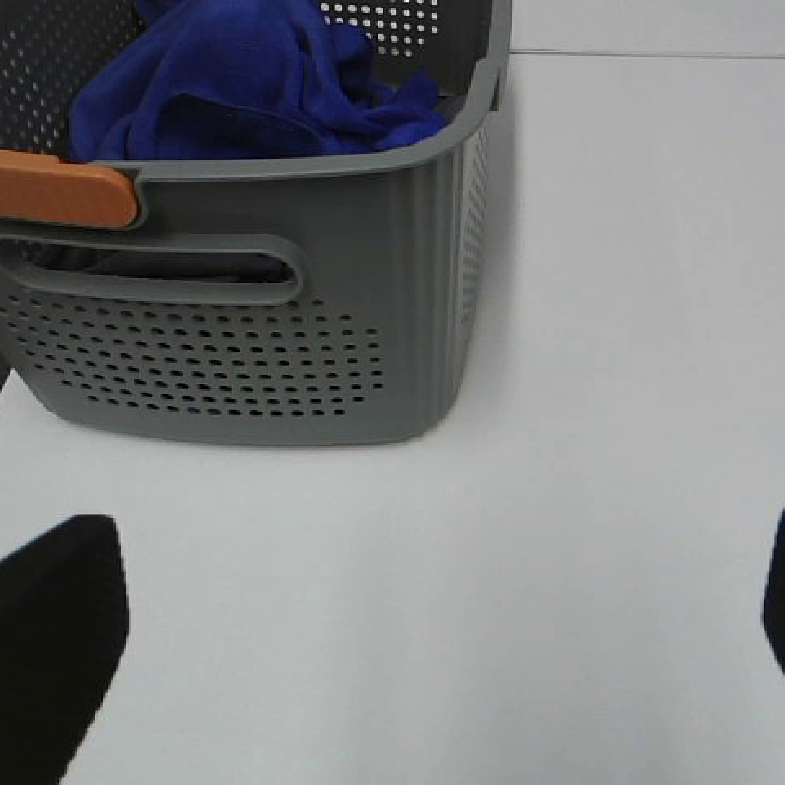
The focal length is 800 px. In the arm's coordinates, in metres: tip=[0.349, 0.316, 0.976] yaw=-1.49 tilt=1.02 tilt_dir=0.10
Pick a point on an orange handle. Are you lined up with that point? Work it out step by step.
Orange handle: pixel (25, 183)
Where the gripper would land if it went straight down: below the picture
Error right in the picture: about -0.143 m
Error up in the picture: about 0.166 m
Picture right, in the arm's axes = (cos(yaw), sin(yaw)) = (cos(-1.49), sin(-1.49)) = (0.081, -0.997)
Picture up, in the arm's axes = (-sin(yaw), cos(yaw)) = (0.997, 0.081)
Move = error right * picture right + error up * picture up = -0.143 * (0.081, -0.997) + 0.166 * (0.997, 0.081) = (0.154, 0.156) m
Target = tip + move = (0.349, 0.316) + (0.154, 0.156) = (0.503, 0.472) m
Length of the move = sqrt(0.154^2 + 0.156^2) = 0.219 m
Lined up (within 0.02 m)? 0.219 >= 0.02, so no
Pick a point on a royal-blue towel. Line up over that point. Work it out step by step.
Royal-blue towel: pixel (246, 79)
Where the gripper would land if it went straight down: below the picture
Error right in the picture: about -0.121 m
Error up in the picture: about 0.379 m
Picture right, in the arm's axes = (cos(yaw), sin(yaw)) = (cos(-1.49), sin(-1.49)) = (0.081, -0.997)
Picture up, in the arm's axes = (-sin(yaw), cos(yaw)) = (0.997, 0.081)
Move = error right * picture right + error up * picture up = -0.121 * (0.081, -0.997) + 0.379 * (0.997, 0.081) = (0.368, 0.151) m
Target = tip + move = (0.349, 0.316) + (0.368, 0.151) = (0.717, 0.467) m
Length of the move = sqrt(0.368^2 + 0.151^2) = 0.398 m
Lined up before the move (within 0.02 m)? 0.398 >= 0.02, so no
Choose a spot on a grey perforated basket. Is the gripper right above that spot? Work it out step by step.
Grey perforated basket: pixel (255, 350)
Where the gripper would land if it went straight down: below the picture
Error right in the picture: about -0.085 m
Error up in the picture: about 0.172 m
Picture right, in the arm's axes = (cos(yaw), sin(yaw)) = (cos(-1.49), sin(-1.49)) = (0.081, -0.997)
Picture up, in the arm's axes = (-sin(yaw), cos(yaw)) = (0.997, 0.081)
Move = error right * picture right + error up * picture up = -0.085 * (0.081, -0.997) + 0.172 * (0.997, 0.081) = (0.165, 0.099) m
Target = tip + move = (0.349, 0.316) + (0.165, 0.099) = (0.514, 0.415) m
Length of the move = sqrt(0.165^2 + 0.099^2) = 0.192 m
Lined up (within 0.02 m)? 0.192 >= 0.02, so no
